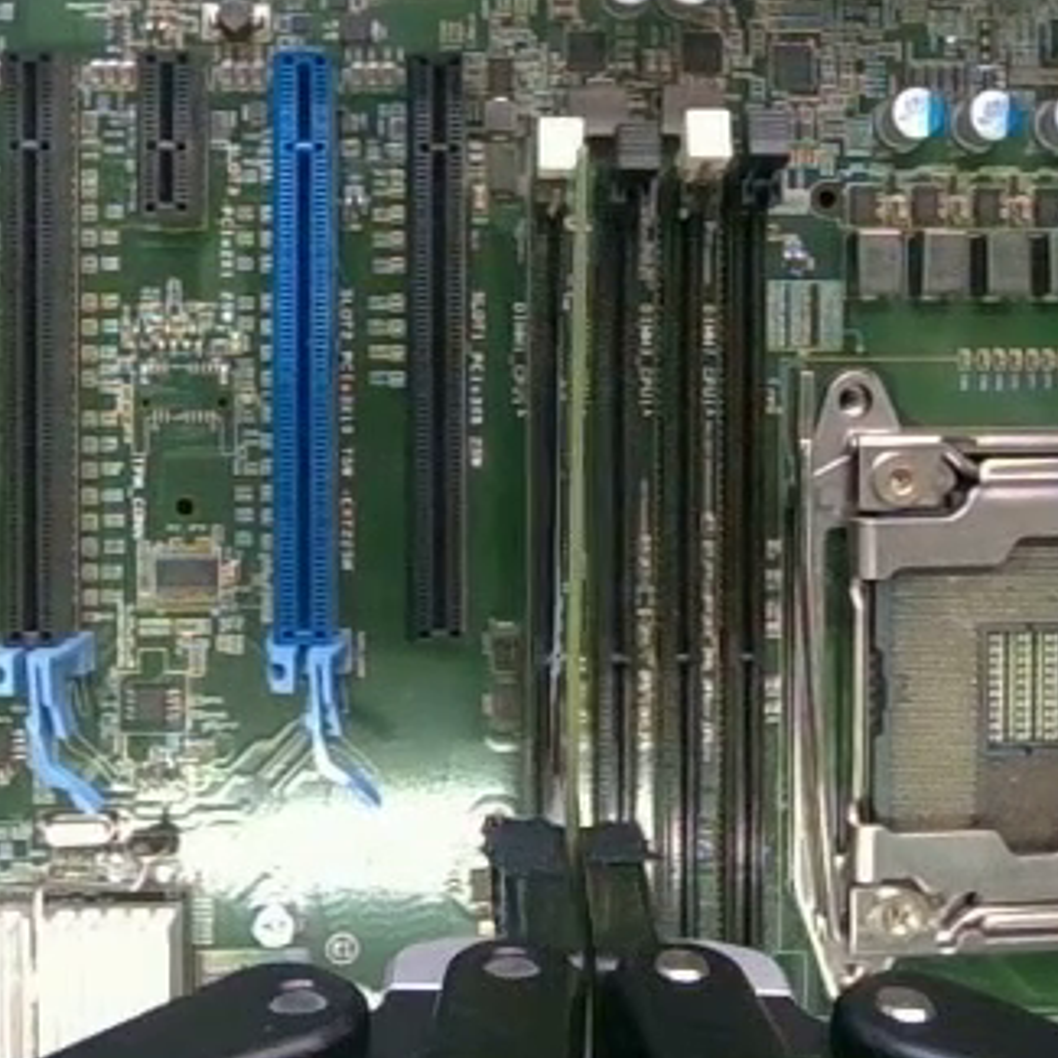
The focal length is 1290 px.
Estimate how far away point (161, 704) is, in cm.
20.3
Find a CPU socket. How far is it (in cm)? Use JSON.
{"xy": [1033, 747], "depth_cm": 20.7}
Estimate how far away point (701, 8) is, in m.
0.207
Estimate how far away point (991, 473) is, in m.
0.204
